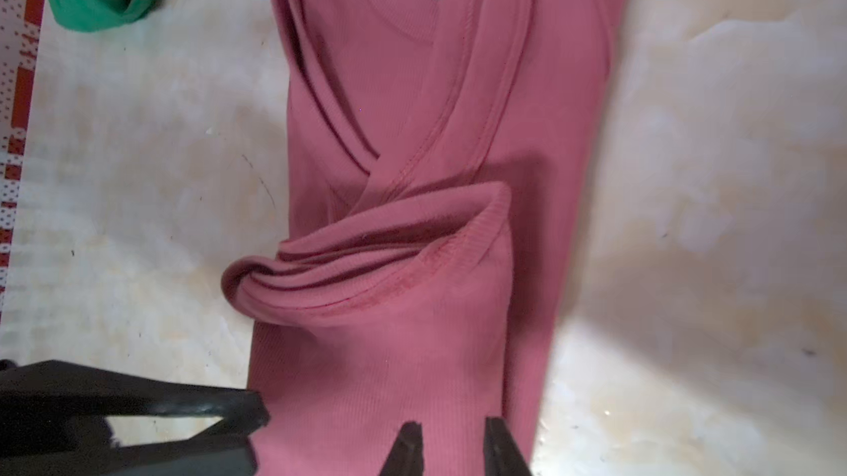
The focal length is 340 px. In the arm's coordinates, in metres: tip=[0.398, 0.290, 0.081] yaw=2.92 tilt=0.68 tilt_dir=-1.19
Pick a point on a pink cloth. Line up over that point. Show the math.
Pink cloth: at (444, 95)
Spot straight below the gripper: (488, 406)
Offset right in the picture ~ -0.020 m
Offset up in the picture ~ 0.120 m
Picture right, in the arm's axes = (cos(yaw), sin(yaw)) = (cos(2.92), sin(2.92)) = (-0.976, 0.220)
Picture up, in the arm's axes = (-sin(yaw), cos(yaw)) = (-0.220, -0.976)
Move = offset right * picture right + offset up * picture up = -0.020 * (-0.976, 0.220) + 0.120 * (-0.220, -0.976) = (-0.007, -0.122) m
Target = tip + move = (0.398, 0.290) + (-0.007, -0.122) = (0.391, 0.168) m
Distance to move = sqrt((-0.007)**2 + (-0.122)**2) = 0.122 m
Lined up already (within 0.02 m)? 0.122 >= 0.02, so no
